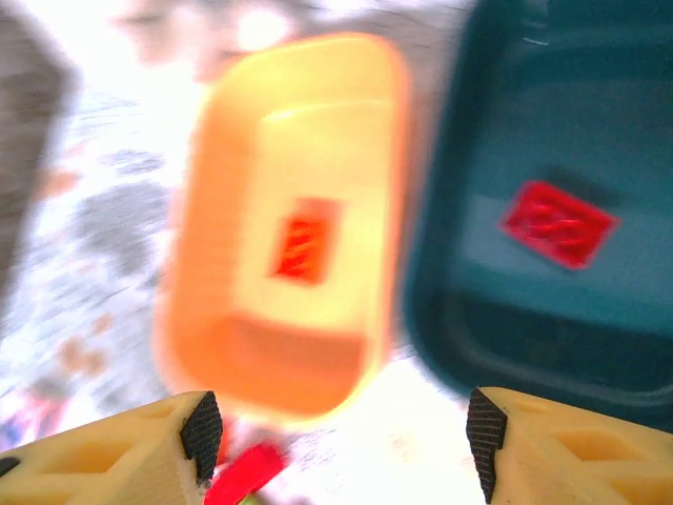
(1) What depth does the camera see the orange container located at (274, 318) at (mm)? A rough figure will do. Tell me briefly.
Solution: Estimated at 321 mm.
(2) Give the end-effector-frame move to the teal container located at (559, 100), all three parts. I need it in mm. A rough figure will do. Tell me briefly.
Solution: Head 140 mm right, 50 mm up and 203 mm forward.
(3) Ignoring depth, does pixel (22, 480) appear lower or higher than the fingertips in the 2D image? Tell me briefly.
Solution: Pixel (22, 480) is lower in the 2D image.
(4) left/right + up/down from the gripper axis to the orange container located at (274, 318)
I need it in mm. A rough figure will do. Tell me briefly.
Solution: Move the gripper 50 mm left and 111 mm down.
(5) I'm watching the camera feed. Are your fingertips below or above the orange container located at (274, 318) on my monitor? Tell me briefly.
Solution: The fingertips appear below the orange container located at (274, 318) in the picture.
